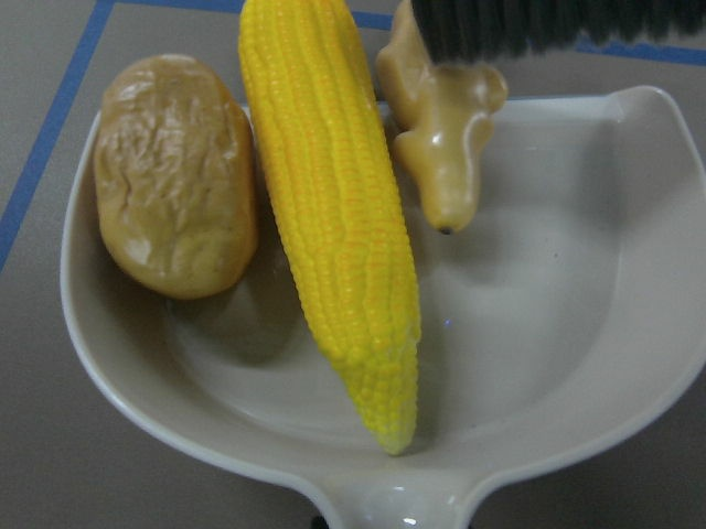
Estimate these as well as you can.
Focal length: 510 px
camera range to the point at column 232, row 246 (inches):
7.0
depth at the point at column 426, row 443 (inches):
7.5
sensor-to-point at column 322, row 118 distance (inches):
7.0
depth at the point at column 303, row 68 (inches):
7.2
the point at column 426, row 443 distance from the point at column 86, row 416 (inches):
5.2
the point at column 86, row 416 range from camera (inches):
7.8
